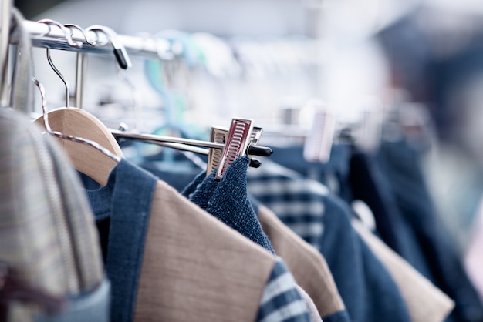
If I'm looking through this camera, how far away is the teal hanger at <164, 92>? 128.6 centimeters.
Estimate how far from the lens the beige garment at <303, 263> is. 98.8 centimeters.
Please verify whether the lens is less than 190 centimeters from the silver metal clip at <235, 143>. Yes.
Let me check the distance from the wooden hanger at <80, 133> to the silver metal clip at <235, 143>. 16.4 centimeters.
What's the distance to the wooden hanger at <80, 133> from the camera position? 87.5 centimeters.
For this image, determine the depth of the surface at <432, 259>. 167.5 centimeters.
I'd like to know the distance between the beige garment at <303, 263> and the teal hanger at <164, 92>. 42.1 centimeters.
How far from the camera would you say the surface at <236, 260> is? 76.2 centimeters.
